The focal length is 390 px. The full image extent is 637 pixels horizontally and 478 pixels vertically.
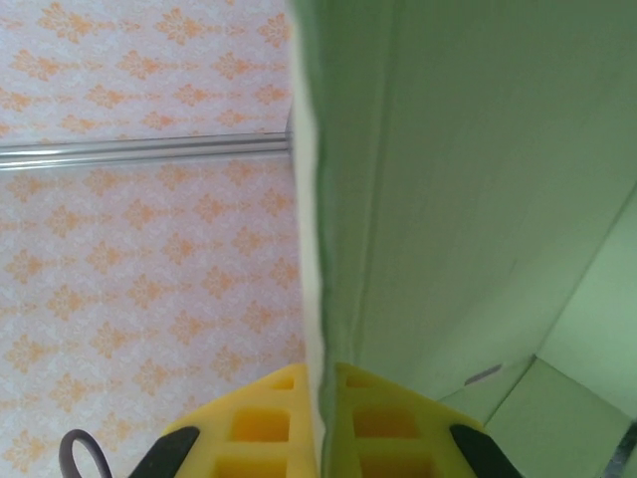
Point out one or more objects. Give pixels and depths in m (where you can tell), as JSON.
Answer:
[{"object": "box", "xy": [449, 199]}, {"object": "patterned wall", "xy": [149, 259], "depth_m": 0.689}, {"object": "metal rail", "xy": [139, 151], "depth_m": 0.713}]

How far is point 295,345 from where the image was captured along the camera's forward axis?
27.75 inches

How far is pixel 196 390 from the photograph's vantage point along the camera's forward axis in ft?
2.13

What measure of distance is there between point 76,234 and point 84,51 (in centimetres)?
32.3

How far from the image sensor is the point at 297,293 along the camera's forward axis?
0.73 metres

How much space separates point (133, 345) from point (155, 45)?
0.47 metres

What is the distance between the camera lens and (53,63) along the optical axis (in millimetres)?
499

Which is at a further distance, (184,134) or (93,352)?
(184,134)

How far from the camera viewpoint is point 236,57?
54.3 centimetres

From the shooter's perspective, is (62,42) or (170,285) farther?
(170,285)

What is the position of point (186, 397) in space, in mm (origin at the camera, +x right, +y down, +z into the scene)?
(-226, 270, 644)

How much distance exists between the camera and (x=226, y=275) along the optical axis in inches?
28.04

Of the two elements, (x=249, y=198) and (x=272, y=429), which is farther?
(x=249, y=198)

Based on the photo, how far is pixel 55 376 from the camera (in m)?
0.61

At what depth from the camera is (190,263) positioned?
2.309ft

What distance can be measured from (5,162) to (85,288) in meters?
0.26

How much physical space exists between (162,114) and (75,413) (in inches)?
19.64

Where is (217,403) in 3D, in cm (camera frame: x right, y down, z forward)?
(-1.9, 3.1, 7.1)
